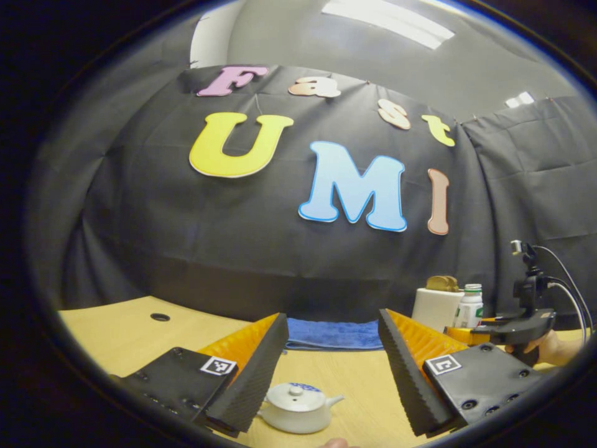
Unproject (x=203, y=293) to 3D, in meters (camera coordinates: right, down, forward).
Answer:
(-0.308, 0.239, 0.538)

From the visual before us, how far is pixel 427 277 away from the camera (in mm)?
606

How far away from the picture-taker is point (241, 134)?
25.11 inches

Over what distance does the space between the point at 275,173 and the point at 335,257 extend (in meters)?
0.357

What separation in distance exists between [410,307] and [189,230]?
80.2 cm

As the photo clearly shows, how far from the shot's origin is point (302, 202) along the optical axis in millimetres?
610

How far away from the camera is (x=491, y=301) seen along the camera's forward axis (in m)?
0.604

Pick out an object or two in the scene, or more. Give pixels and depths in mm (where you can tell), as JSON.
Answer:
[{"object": "table", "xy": [130, 330]}, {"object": "white teapot", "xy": [297, 406]}, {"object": "bottle", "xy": [470, 307], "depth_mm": 246}, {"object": "towel", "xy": [334, 334], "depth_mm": 444}, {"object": "toaster", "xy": [435, 307], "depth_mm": 449}]

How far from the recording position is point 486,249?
2.194 feet

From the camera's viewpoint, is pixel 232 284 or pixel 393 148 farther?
pixel 393 148

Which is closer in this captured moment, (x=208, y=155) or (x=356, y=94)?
(x=208, y=155)

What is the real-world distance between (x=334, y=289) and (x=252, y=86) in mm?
1030

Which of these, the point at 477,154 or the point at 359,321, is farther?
the point at 477,154

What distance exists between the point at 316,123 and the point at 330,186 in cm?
32.3

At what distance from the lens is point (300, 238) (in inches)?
23.04

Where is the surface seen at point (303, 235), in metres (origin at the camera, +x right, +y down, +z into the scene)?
(0.015, 0.039, 0.588)

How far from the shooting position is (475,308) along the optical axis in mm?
237

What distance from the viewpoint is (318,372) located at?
0.947 feet
